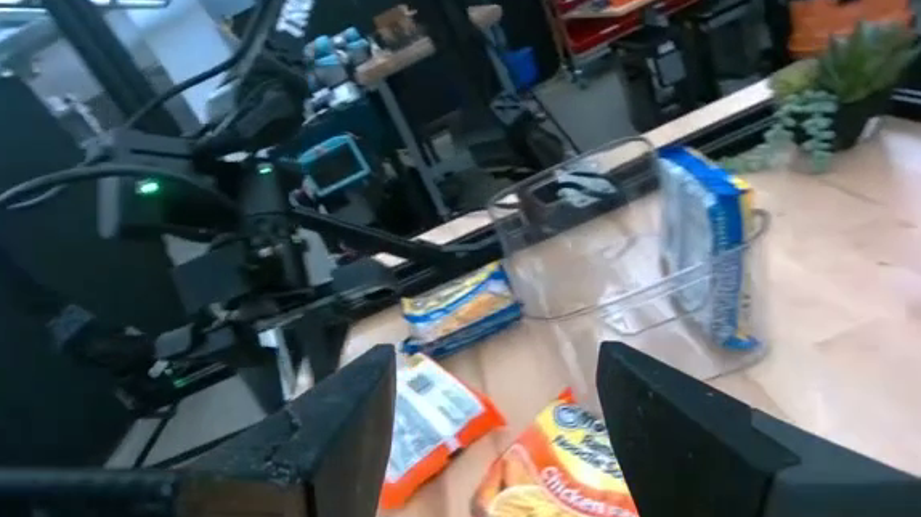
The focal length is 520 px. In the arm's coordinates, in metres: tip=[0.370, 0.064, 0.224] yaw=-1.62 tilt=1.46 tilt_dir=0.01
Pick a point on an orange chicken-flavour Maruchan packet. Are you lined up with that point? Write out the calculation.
Orange chicken-flavour Maruchan packet: pixel (551, 501)
Where the gripper would land if lowered vertically: below the image
Offset right in the image: about -0.045 m
Offset up in the image: about 0.122 m
Image right, in the arm's axes = (cos(yaw), sin(yaw)) = (cos(-1.62), sin(-1.62)) = (-0.049, -0.999)
Image up, in the arm's axes = (-sin(yaw), cos(yaw)) = (0.999, -0.049)
Move = offset right * image right + offset up * image up = -0.045 * (-0.049, -0.999) + 0.122 * (0.999, -0.049) = (0.124, 0.039) m
Goal = tip + move = (0.370, 0.064) + (0.124, 0.039) = (0.494, 0.103) m
Length of the move = sqrt(0.124^2 + 0.039^2) = 0.130 m
Lined up (within 0.02 m)? 0.130 >= 0.02, so no
